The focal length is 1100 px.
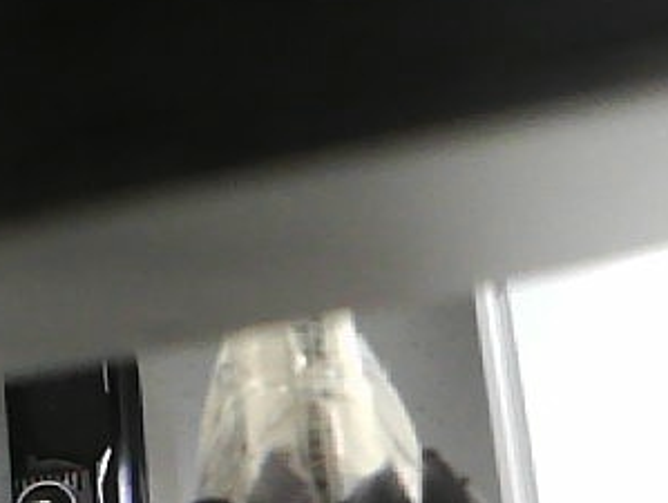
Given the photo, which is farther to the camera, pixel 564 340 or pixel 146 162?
pixel 564 340

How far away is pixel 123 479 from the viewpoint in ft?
3.31

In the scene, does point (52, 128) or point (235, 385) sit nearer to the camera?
point (52, 128)

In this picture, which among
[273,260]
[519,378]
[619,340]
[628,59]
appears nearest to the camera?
[628,59]

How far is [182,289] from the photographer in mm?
122

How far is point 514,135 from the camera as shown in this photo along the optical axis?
99 millimetres

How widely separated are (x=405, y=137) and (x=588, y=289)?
31.5cm

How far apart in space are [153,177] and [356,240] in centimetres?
2.4

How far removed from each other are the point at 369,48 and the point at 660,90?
25 millimetres

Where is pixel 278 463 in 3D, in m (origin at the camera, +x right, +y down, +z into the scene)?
(-0.006, 0.022, 0.111)

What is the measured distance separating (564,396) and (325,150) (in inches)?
12.85

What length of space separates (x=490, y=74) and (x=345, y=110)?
1.3 cm

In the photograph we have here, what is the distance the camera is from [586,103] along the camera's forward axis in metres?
0.10

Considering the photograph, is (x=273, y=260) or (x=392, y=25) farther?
(x=273, y=260)

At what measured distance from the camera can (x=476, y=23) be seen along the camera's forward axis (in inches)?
3.71

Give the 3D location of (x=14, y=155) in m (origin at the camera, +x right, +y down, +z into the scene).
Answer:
(-0.030, -0.009, 0.102)

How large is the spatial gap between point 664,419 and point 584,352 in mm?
41

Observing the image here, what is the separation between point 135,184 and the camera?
0.10m

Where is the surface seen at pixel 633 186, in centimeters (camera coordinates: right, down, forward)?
(3.0, -0.6, 11.0)

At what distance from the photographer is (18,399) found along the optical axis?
0.92 meters

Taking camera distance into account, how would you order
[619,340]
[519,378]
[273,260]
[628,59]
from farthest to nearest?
[519,378] > [619,340] > [273,260] > [628,59]

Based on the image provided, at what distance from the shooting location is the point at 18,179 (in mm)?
103

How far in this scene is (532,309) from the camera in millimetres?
424
